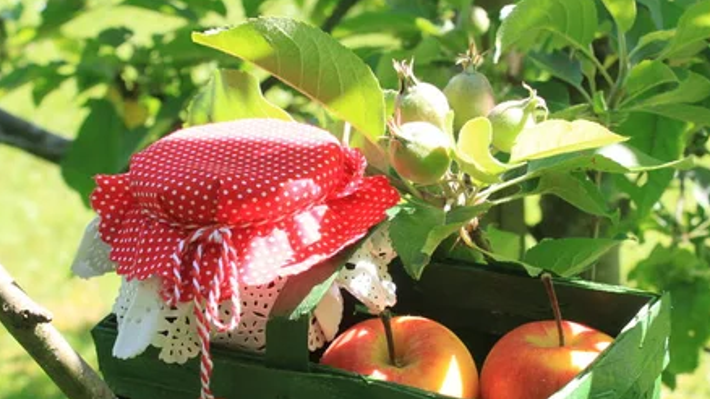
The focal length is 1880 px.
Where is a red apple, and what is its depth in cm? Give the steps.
Location: (409, 359)
Endpoints: (328, 347), (477, 372)
Size in pixels = sqrt((477 - 328)^2 + (372 - 347)^2) = 151 px
Real size ≈ 7.1 cm
Distance from the camera = focal length * real size / size in pixels = 1880 * 7.1 / 151 = 88.4 cm
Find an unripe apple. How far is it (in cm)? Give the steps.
Location: (419, 99)
Endpoints: (396, 62), (444, 128)
Size in pixels = sqrt((444 - 396)^2 + (128 - 62)^2) = 82 px
Real size ≈ 3.6 cm
Distance from the camera = focal length * real size / size in pixels = 1880 * 3.6 / 82 = 82.5 cm
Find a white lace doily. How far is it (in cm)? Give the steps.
Location: (253, 299)
Endpoints: (114, 312), (393, 292)
Size in pixels = sqrt((393 - 114)^2 + (312 - 292)^2) = 280 px
Real size ≈ 12.8 cm
Distance from the camera = focal length * real size / size in pixels = 1880 * 12.8 / 280 = 85.9 cm
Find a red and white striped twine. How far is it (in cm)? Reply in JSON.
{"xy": [208, 302], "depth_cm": 82.2}
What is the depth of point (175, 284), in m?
0.829
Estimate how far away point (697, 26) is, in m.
0.900
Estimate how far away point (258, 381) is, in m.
0.849
